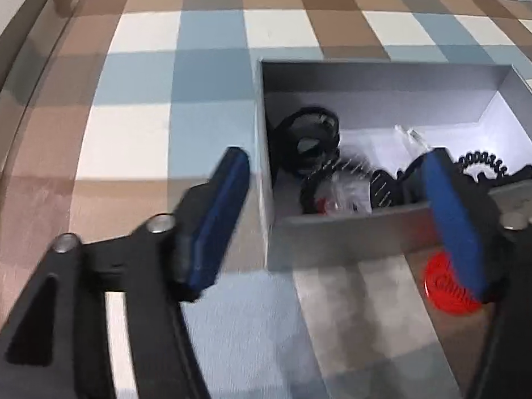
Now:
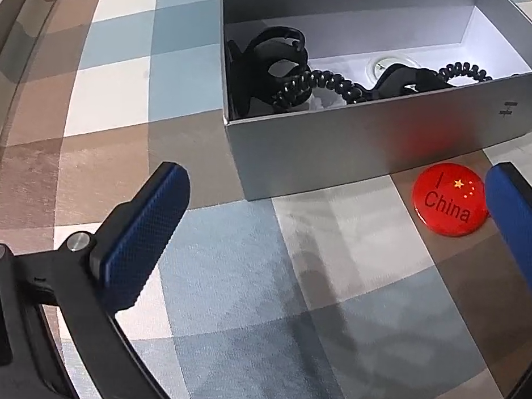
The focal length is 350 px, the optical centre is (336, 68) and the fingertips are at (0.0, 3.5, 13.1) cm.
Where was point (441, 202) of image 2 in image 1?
[449, 284]
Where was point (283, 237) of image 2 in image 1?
[302, 310]
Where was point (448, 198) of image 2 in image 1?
[456, 280]
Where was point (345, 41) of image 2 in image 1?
[370, 116]
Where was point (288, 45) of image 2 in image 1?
[321, 126]
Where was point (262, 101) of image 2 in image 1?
[288, 172]
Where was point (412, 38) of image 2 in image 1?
[434, 117]
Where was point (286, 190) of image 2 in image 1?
[307, 263]
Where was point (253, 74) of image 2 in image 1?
[282, 148]
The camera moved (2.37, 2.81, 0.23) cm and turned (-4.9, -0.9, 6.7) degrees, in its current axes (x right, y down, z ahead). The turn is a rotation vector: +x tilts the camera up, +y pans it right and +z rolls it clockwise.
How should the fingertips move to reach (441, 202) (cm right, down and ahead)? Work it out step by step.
Match in image 1: (449, 284)
Lens distortion: too large to triangulate
Estimated depth: about 16.4 cm
Right of the camera: about 5.4 cm
Down from the camera: about 6.9 cm
Offset = (right, down, depth) - fingertips = (5.4, 6.9, 16.4) - (0.0, 3.5, 13.1) = (5.4, 3.4, 3.3) cm
Between the fingers? no
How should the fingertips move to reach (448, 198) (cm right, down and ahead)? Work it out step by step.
Match in image 1: (456, 280)
Lens distortion: too large to triangulate
Estimated depth: about 16.5 cm
Right of the camera: about 5.8 cm
Down from the camera: about 6.7 cm
Offset = (right, down, depth) - fingertips = (5.8, 6.7, 16.5) - (0.0, 3.5, 13.1) = (5.8, 3.2, 3.4) cm
Between the fingers? no
